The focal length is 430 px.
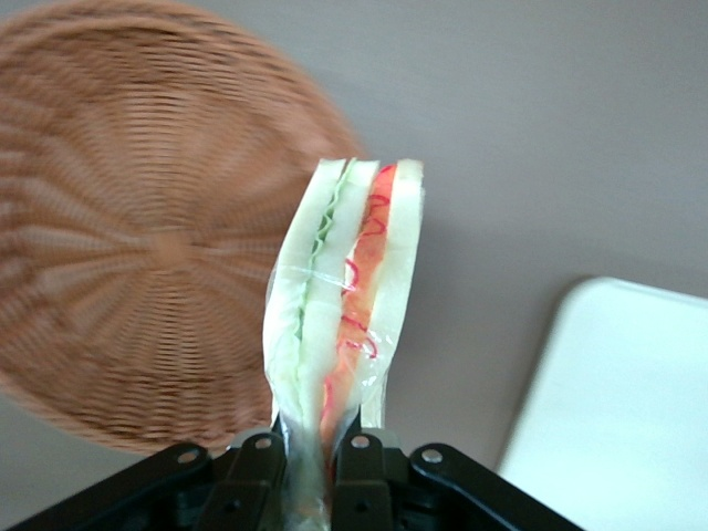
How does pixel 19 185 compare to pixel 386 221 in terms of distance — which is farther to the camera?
pixel 19 185

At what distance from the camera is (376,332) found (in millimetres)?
138

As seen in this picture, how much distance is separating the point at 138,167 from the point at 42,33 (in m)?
0.09

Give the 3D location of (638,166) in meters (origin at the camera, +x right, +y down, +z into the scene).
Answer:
(0.206, -0.077, 0.311)

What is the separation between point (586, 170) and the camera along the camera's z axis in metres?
0.31

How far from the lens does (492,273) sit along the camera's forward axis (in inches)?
13.03

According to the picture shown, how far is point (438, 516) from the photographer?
106 mm

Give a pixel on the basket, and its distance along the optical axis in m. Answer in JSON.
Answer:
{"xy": [134, 221], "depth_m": 0.302}

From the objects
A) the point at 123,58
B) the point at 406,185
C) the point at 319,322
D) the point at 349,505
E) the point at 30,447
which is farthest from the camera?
the point at 30,447

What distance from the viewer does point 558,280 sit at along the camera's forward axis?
33.3 cm

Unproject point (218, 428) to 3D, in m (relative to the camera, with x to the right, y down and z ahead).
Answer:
(-0.100, 0.114, 0.309)

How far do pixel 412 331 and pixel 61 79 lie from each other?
0.29 m

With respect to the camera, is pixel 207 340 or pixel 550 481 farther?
pixel 550 481

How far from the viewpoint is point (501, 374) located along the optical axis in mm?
354

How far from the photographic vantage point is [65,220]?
301 millimetres

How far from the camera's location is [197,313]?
0.32 meters

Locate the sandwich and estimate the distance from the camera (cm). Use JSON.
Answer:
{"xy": [345, 300], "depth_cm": 14.2}

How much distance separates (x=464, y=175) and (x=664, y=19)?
163 mm

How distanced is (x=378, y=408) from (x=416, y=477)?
0.110ft
